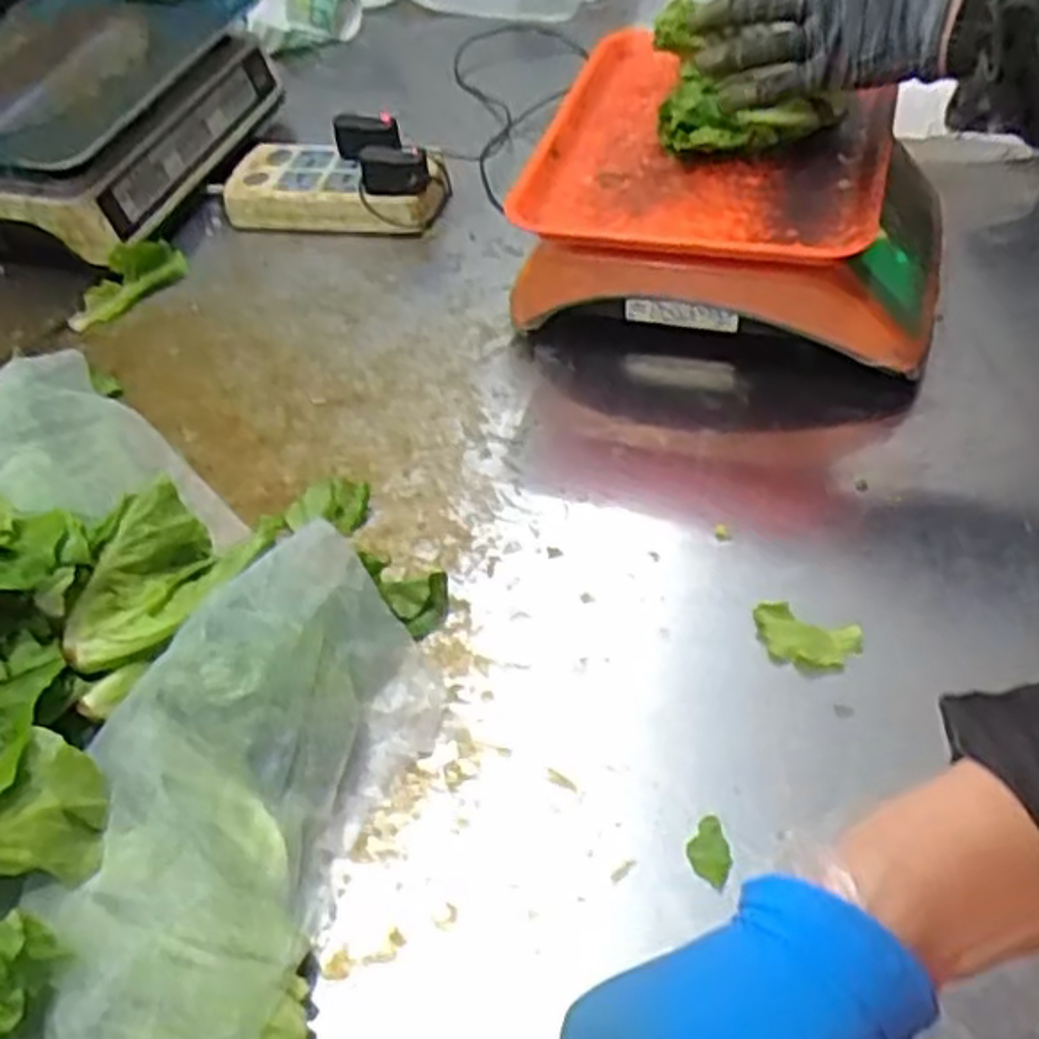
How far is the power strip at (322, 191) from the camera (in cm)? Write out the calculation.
Edges: (223, 185), (448, 195)
Real size: about 19.5 cm
Size in pixels = sqrt((448 - 223)^2 + (195 - 185)^2) = 225 px
Focal length: about 1070 px
Distance from the camera = focal length * real size / size in pixels = 1070 * 19.5 / 225 = 92.7 cm
